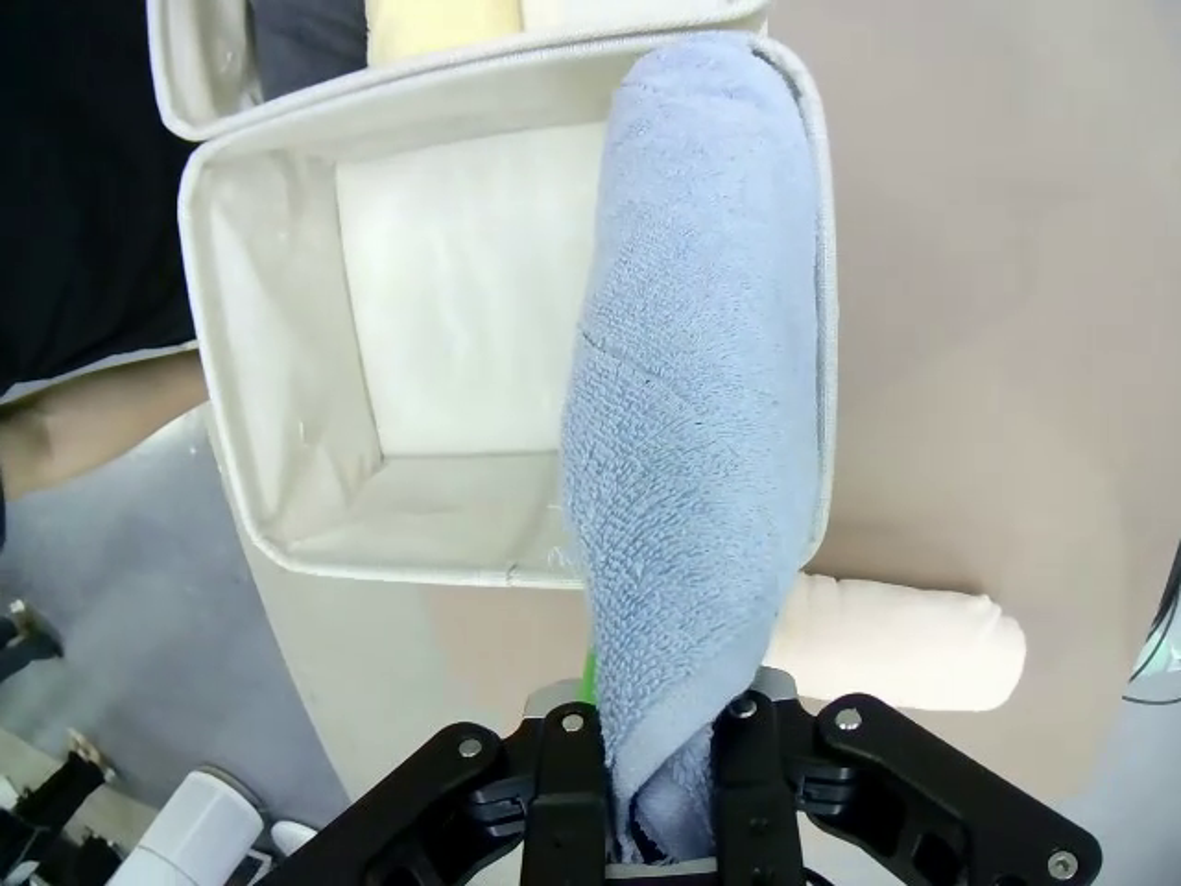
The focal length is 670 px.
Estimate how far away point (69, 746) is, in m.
2.71
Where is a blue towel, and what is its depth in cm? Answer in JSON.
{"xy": [691, 447], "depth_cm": 11.6}
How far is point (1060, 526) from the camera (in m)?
0.38
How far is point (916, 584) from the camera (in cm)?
41.7
